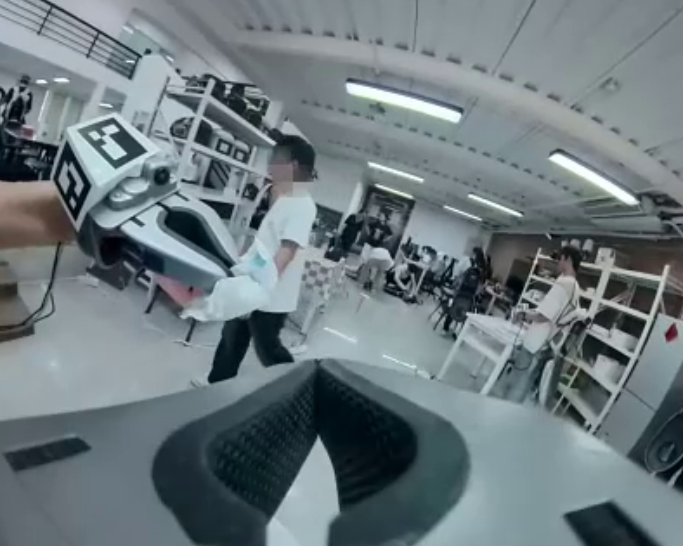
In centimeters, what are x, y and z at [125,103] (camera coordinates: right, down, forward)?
(-700.7, -529.3, 565.2)

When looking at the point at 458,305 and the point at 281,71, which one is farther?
the point at 458,305

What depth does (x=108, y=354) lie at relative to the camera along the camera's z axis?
1.55 m

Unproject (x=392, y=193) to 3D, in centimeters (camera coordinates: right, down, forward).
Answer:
(125.9, -189.3, 605.3)

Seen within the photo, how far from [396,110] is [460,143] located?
1.32 m

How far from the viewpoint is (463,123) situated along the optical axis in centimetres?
332.8

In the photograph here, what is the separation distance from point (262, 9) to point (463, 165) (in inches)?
183.48

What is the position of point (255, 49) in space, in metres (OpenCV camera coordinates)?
(-1.083, -2.882, 2.511)

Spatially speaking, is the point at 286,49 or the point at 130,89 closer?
the point at 286,49

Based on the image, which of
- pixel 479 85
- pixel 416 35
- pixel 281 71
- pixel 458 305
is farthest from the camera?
pixel 458 305

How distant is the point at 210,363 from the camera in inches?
80.36

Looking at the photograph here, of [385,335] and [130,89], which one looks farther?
[130,89]

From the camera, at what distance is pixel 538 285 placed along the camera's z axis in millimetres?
5538

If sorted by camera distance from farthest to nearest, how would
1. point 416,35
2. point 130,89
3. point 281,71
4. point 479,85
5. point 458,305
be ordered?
1. point 130,89
2. point 458,305
3. point 281,71
4. point 479,85
5. point 416,35

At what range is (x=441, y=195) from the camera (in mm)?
5848

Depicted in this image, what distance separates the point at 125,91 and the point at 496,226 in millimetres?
11998

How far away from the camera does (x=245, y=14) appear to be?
2040 mm

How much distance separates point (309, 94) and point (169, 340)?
4.44 metres

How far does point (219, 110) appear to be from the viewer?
2.28m

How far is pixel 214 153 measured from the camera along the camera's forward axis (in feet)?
8.15

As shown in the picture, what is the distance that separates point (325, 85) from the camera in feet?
11.47

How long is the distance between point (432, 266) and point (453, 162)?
2.40 meters

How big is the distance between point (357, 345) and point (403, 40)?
3586 mm
